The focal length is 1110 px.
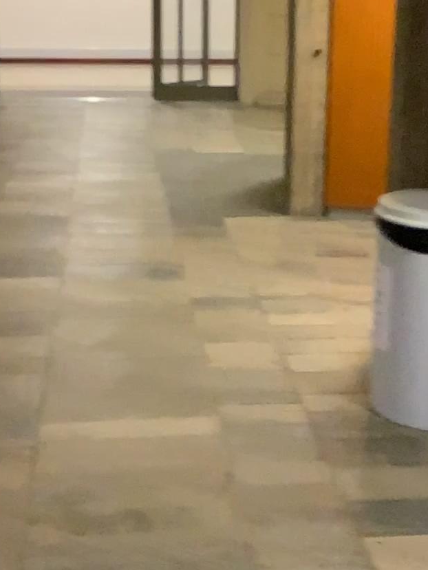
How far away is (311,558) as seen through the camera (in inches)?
115

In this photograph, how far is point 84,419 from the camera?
373cm

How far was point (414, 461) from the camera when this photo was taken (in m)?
3.47

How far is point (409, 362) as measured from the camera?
3.64 metres

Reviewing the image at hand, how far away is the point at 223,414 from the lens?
3.79 metres

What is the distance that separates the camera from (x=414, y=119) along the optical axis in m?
3.95

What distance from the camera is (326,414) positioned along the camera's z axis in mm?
3795
